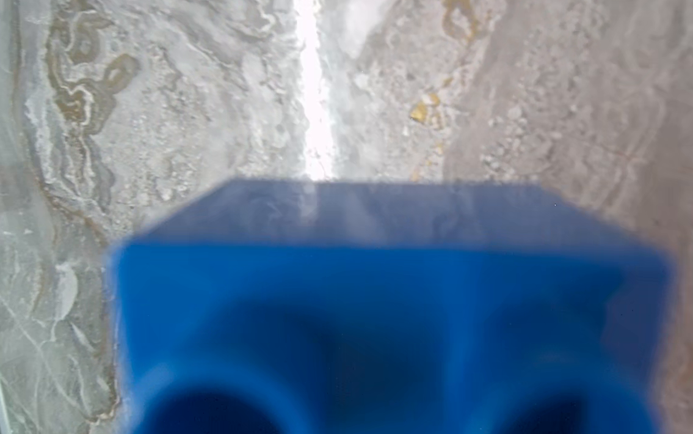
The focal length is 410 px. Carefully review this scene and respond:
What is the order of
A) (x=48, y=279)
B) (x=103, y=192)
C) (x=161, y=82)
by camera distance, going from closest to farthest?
(x=161, y=82), (x=103, y=192), (x=48, y=279)

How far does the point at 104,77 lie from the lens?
0.160m

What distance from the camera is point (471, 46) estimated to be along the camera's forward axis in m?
0.104

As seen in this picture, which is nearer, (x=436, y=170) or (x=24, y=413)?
(x=436, y=170)

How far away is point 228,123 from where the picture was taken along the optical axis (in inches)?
5.52

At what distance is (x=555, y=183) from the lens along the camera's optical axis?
102mm

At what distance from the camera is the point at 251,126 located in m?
0.137

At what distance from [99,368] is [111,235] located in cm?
6.3

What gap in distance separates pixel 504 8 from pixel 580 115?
0.031 meters

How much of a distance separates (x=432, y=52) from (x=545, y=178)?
0.043m

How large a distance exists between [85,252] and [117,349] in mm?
42

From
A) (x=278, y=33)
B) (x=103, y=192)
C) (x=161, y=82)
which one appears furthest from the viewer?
(x=103, y=192)

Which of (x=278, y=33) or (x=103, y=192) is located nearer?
(x=278, y=33)

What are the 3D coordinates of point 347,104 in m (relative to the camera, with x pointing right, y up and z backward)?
(0.001, 0.031, -0.121)

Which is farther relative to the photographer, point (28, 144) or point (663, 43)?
point (28, 144)

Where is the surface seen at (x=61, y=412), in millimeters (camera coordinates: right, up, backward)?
(-142, -91, -214)

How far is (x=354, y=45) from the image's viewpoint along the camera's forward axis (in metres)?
0.117

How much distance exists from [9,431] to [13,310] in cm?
7.5

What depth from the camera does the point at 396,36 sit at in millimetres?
112

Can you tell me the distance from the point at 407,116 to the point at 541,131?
35 mm

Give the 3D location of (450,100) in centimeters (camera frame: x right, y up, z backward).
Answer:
(2.8, 2.9, -10.9)

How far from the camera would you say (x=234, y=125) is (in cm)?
13.9

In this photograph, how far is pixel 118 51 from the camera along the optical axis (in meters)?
0.154
